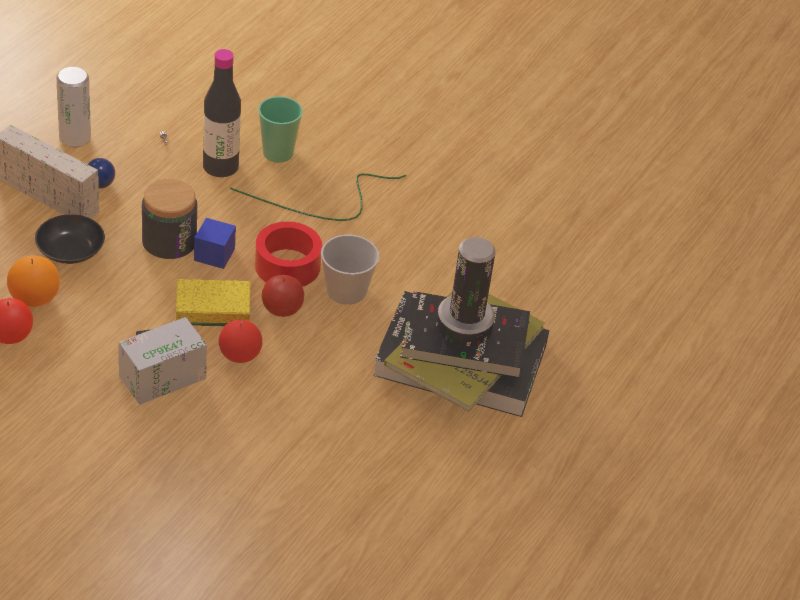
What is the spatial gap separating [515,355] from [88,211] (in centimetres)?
73.7

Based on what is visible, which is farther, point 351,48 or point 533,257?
point 351,48

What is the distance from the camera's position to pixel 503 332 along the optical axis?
2.805 meters

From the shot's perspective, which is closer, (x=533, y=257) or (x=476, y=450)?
(x=476, y=450)

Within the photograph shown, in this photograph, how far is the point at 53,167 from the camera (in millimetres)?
2948

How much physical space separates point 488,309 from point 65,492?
2.217 ft

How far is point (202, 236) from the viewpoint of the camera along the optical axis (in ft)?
9.596

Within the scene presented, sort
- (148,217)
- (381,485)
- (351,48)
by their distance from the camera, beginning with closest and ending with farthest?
(381,485)
(148,217)
(351,48)

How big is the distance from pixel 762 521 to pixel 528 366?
41.3 centimetres

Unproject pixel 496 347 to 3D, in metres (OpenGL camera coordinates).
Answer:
(0.144, -0.071, -2.781)

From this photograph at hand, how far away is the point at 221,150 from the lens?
3065 mm

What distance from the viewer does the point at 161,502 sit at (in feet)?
8.541

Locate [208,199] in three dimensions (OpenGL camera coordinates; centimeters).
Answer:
(-31.4, 16.5, -306.4)

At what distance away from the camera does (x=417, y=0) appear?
11.540 feet

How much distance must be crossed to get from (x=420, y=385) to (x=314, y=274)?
296mm

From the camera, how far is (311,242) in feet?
9.683

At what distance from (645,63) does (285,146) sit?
2.431 ft

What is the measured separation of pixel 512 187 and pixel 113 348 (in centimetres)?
75.9

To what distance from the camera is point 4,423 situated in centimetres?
268.1

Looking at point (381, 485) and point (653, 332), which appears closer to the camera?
point (381, 485)

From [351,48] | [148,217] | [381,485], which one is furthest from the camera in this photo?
[351,48]

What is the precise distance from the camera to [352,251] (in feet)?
9.614

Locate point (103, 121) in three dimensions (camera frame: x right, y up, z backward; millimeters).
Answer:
(-505, 304, -3182)
